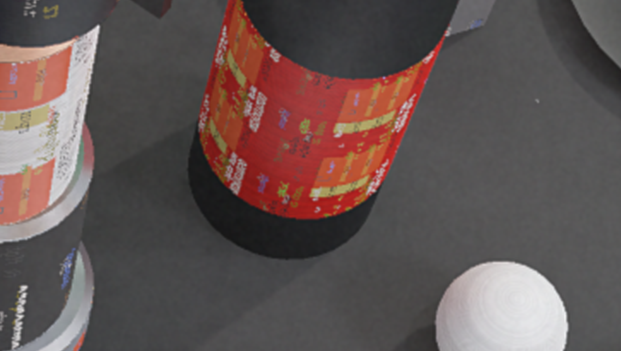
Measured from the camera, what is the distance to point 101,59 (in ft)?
3.351

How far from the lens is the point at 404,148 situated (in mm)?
1027

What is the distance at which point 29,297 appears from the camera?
0.860 m

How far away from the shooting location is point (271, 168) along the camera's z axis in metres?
0.922

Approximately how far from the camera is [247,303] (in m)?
0.973

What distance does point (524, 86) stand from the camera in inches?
41.55

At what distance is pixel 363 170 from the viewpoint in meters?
0.928

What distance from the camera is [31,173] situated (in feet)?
2.545

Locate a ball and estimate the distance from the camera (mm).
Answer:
(502, 327), 929 mm
